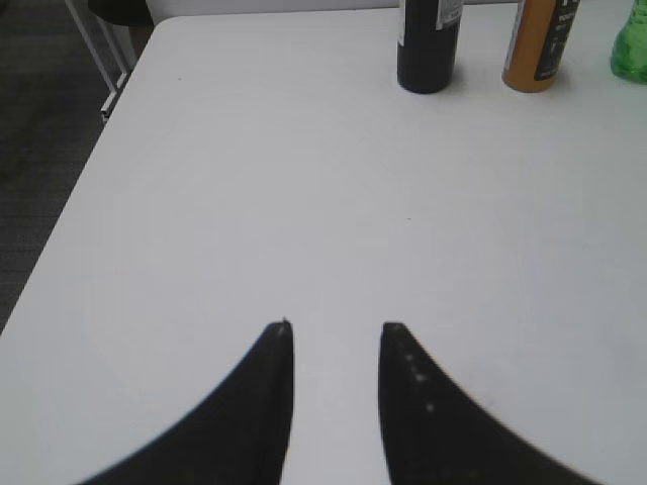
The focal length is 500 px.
Q: Find a green soda bottle. Give the pixel, then the depth in centimeters.
A: (632,52), 49.9 cm
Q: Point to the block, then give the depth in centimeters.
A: No block in view, so I can't say.
